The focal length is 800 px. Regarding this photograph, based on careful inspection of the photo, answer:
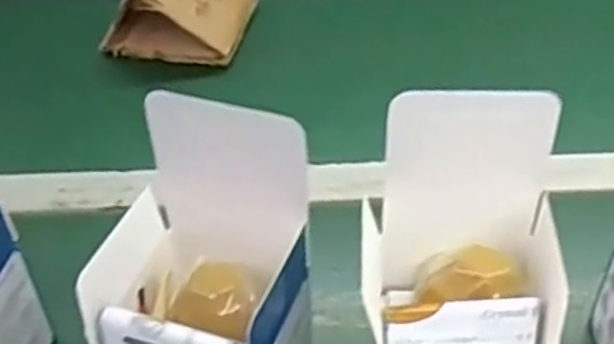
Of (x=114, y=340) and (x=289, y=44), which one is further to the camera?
(x=289, y=44)

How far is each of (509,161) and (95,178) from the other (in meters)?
0.336

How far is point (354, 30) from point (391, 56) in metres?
0.052

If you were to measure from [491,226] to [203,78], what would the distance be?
0.437 meters

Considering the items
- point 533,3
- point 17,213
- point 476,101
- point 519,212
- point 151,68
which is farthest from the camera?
point 533,3

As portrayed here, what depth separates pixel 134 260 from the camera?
0.412 meters

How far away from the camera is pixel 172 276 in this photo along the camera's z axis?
0.424 metres

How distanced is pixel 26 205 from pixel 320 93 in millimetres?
364

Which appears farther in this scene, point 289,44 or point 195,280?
point 289,44

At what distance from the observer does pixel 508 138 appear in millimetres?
378

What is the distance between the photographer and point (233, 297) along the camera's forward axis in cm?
39.8

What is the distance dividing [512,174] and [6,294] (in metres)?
0.276

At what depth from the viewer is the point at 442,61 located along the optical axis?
854 mm

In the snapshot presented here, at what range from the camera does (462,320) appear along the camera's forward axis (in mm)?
386

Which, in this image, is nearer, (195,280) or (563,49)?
(195,280)

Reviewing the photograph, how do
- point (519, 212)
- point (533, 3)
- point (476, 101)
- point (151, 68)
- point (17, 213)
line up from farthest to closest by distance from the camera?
1. point (533, 3)
2. point (151, 68)
3. point (17, 213)
4. point (519, 212)
5. point (476, 101)

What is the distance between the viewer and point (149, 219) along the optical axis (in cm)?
41.9

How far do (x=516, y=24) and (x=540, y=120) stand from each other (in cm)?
49.8

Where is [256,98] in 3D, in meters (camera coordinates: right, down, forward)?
(-0.050, -0.073, 0.798)

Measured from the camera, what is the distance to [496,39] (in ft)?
2.775

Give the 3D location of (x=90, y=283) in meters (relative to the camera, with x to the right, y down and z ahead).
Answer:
(-0.103, 0.053, 0.380)

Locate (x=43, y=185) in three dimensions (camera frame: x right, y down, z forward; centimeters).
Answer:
(-18.2, 1.0, 55.6)

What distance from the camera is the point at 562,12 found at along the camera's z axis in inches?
32.69
